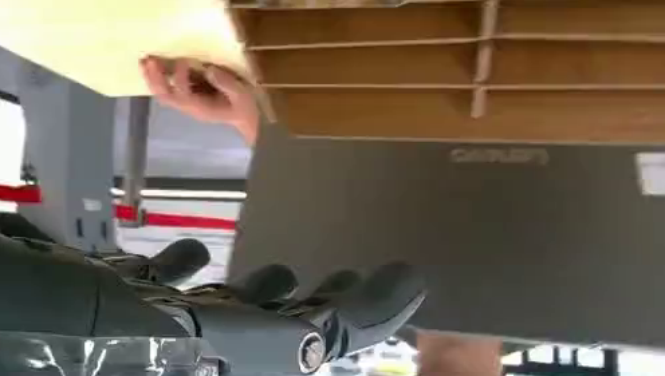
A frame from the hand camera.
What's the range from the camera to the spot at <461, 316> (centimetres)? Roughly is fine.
35
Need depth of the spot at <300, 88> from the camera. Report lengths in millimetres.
301
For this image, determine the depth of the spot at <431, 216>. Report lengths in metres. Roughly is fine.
0.38
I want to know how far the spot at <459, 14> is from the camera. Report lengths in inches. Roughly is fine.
10
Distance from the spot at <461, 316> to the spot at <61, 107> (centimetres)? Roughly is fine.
137
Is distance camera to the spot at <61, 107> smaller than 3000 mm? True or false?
True.
